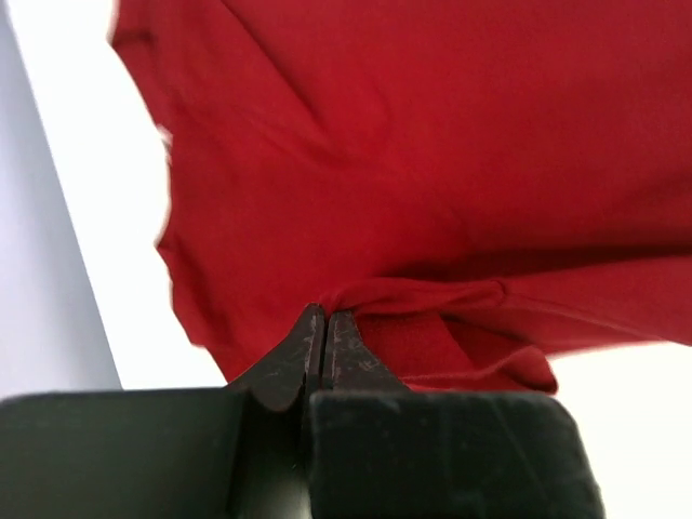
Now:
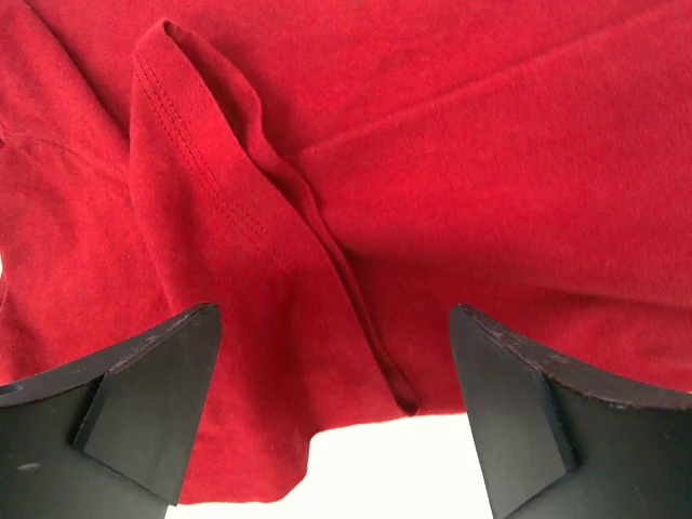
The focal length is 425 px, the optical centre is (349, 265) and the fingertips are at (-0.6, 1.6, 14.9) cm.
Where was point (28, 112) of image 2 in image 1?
[211, 84]
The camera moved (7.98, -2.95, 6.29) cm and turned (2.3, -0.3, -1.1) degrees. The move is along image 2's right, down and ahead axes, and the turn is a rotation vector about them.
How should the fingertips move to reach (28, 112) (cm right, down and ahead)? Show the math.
Match in image 1: (211, 84)
Lens distortion: small
With the camera's turn undone = (211, 84) rotated by (-2.3, 0.3, 1.1) degrees = (219, 102)
Shift in x = 219 - 28 = 191 px
Pixels from centre = 219 - 349 = -130 px
Depth = (focal length × move right - pixels from centre × move ahead) / shift = (425 × 7.98 - (-130) × 6.29) / 191 = (3391.5 - (-817.7)) / 191 = 4209.2 / 191 = 22.0 cm
Right of the camera ≈ -16.8 cm
Down from the camera ≈ -8.0 cm
Offset = (right, down, depth) - fingertips = (-16.8, -8.0, 22.0) - (-0.6, 1.6, 14.9) = (-16.2, -9.6, 7.1) cm
If I closed now, would that point be between the fingertips? no
